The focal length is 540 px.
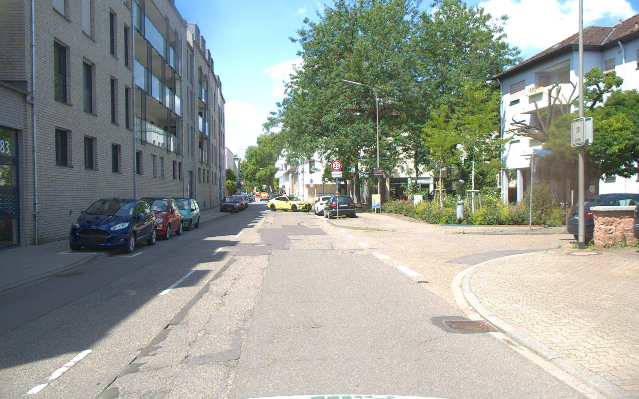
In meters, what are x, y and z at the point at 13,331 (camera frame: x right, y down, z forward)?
(-3.68, 1.52, 6.35)

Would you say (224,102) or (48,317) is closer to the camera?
(48,317)

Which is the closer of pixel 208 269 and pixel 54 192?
pixel 208 269

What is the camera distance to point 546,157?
75.5ft

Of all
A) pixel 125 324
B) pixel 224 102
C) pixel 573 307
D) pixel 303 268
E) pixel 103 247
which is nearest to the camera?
pixel 125 324

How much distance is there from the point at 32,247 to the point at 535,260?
13.9 m

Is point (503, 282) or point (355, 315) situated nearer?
point (355, 315)

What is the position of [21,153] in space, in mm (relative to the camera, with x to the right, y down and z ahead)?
(-9045, -1232, 16041)

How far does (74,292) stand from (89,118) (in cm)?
1387

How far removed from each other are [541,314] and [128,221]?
11867 millimetres

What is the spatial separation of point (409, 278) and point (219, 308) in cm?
383

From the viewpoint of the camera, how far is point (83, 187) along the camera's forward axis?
66.9ft

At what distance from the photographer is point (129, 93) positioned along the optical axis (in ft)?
89.0

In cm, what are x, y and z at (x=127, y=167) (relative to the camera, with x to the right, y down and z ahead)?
(-963, -136, 2622)

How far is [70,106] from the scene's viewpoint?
19395mm

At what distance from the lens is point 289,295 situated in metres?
8.20

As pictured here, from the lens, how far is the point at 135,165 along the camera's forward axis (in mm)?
27357

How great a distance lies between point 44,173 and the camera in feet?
56.6

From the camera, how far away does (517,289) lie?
848 centimetres

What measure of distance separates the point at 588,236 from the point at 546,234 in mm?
4367

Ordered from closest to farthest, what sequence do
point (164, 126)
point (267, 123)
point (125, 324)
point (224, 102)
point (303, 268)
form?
1. point (125, 324)
2. point (303, 268)
3. point (164, 126)
4. point (267, 123)
5. point (224, 102)

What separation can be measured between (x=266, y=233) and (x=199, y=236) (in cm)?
269

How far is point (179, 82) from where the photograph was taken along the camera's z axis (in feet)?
133
